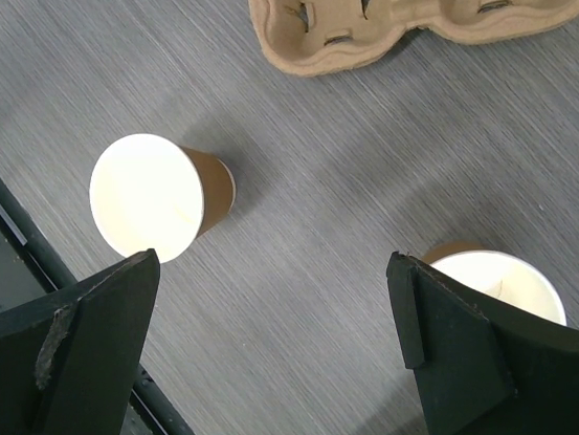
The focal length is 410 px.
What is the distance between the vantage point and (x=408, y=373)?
13.49 inches

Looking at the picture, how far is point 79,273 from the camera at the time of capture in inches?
16.18

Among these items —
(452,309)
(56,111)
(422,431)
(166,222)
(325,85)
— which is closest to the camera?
(452,309)

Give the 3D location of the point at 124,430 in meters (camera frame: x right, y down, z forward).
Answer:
(-0.174, 0.223, 0.425)

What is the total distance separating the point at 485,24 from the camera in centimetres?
24.9

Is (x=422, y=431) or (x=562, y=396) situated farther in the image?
(x=422, y=431)

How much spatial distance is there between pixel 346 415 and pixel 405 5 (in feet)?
1.073

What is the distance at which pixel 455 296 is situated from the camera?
0.101 m

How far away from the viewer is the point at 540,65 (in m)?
0.286

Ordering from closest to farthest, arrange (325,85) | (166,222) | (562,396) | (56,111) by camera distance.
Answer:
(562,396) < (166,222) < (325,85) < (56,111)

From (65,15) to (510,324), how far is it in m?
0.436

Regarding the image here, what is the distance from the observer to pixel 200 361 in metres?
0.391

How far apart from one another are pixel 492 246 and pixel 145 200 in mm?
257

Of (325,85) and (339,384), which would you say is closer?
(325,85)

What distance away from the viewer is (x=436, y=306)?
0.362ft

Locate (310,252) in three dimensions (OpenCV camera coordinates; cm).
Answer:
(1.8, 2.9, 34.8)

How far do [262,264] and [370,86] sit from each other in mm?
172

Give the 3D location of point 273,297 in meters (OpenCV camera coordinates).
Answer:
(-0.014, 0.070, 0.362)

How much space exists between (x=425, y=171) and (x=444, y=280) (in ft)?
0.711

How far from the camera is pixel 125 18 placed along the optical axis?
0.357m

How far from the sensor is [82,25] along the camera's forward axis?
368mm

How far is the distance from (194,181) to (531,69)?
0.810ft

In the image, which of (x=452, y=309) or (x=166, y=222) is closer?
(x=452, y=309)
